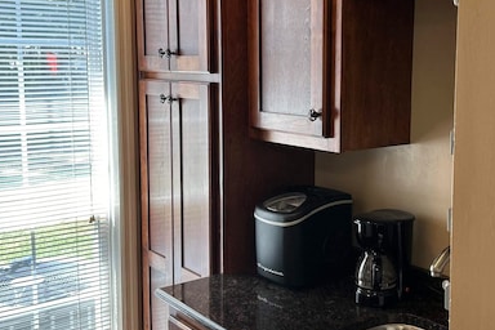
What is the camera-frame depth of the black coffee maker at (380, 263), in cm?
187.7
